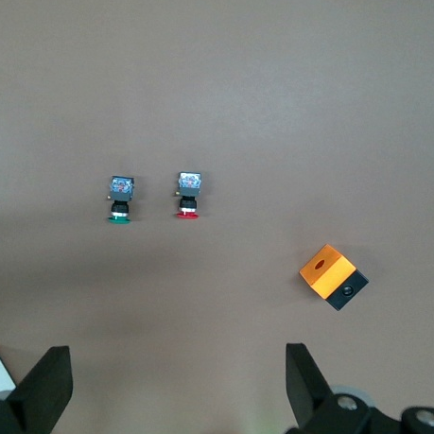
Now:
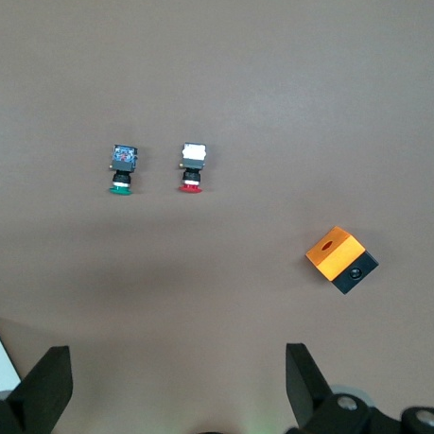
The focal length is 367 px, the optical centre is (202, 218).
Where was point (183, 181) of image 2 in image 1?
[180, 208]
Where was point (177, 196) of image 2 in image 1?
[174, 222]
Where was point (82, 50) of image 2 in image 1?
[76, 84]
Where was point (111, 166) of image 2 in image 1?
[109, 197]
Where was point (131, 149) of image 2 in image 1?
[128, 180]
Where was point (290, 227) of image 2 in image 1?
[284, 247]
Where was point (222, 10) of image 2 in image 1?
[211, 43]
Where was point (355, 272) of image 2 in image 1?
[347, 290]
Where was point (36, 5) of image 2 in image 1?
[28, 41]
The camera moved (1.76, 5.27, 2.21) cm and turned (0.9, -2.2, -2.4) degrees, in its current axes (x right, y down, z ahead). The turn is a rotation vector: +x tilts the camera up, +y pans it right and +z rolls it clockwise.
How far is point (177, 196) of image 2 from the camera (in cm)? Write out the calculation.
Match in image 1: (174, 222)
Lens distortion: small
Corrected for the turn = (174, 222) rotated by (-0.9, 2.2, 2.4) degrees = (188, 227)
Disparity in y = 227 - 196 = 31 px
Pixels from centre = 227 - 218 = 9 px
Depth = (focal length · move down - pixels from centre · move ahead) / disparity = (367 · 5.27 - 9 · 2.21) / 31 = (1934.09 - 19.89) / 31 = 1914.2 / 31 = 61.7 cm
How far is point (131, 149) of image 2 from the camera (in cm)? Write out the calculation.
Match in image 1: (128, 180)
Lens distortion: small
Corrected for the turn = (128, 180) rotated by (-0.9, 2.2, 2.4) degrees = (144, 183)
Disparity in y = 183 - 149 = 34 px
Pixels from centre = 183 - 218 = -35 px
Depth = (focal length · move down - pixels from centre · move ahead) / disparity = (367 · 5.27 - (-35) · 2.21) / 34 = (1934.09 - (-77.35)) / 34 = 2011.44 / 34 = 59.2 cm
